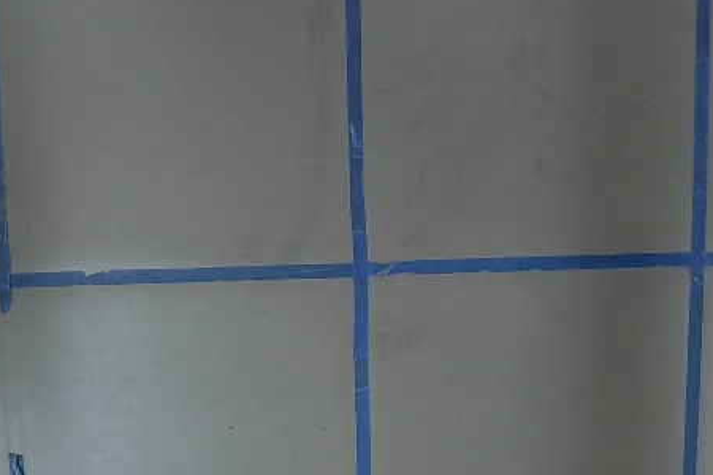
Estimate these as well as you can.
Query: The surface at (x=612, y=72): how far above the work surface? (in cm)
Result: It's 0.0 cm up.
